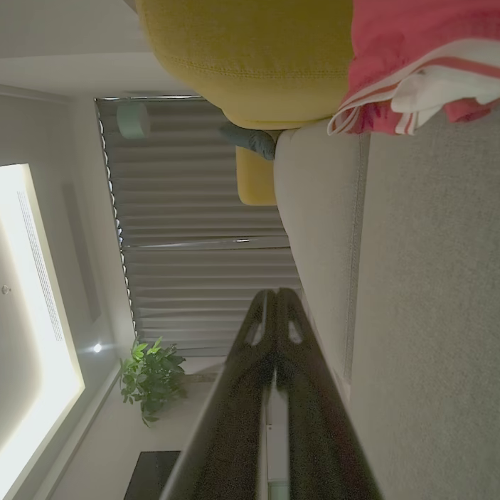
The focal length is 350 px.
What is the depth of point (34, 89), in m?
2.729
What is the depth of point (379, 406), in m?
0.342
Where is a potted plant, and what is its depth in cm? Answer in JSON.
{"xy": [152, 378], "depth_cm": 388.4}
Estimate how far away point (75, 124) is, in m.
3.427
